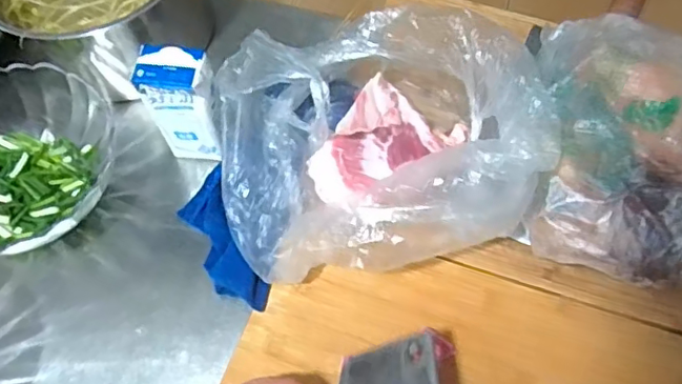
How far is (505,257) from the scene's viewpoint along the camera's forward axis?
550 mm

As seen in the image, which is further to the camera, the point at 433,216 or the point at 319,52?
the point at 319,52

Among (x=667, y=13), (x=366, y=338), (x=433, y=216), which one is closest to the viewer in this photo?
(x=433, y=216)

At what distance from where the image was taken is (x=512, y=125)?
0.502 metres

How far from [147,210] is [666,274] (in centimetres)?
47.6

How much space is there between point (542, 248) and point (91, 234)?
423 millimetres

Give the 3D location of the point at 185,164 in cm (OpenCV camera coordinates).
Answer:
(-16.0, -2.8, 63.5)

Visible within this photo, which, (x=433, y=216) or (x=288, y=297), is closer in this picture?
(x=433, y=216)

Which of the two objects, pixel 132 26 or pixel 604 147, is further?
pixel 132 26

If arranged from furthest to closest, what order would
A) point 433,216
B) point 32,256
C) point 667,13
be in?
point 667,13 > point 32,256 > point 433,216

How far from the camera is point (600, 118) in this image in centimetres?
50.9

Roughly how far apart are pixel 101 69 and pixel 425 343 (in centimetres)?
45.1

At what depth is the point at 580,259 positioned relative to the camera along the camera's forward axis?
49.1cm

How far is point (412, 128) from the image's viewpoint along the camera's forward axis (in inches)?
22.26

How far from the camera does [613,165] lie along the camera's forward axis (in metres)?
0.490

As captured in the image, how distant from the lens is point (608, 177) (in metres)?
0.489

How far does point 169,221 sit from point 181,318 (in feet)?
0.339

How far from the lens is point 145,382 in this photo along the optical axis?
0.525 m

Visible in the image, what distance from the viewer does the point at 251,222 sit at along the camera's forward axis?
543 millimetres

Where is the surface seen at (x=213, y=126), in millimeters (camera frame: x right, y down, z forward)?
(-118, -60, 569)

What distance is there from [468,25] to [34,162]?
443 mm

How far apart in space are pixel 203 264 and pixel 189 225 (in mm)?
47

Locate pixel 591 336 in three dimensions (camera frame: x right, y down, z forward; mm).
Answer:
(210, 121, 510)
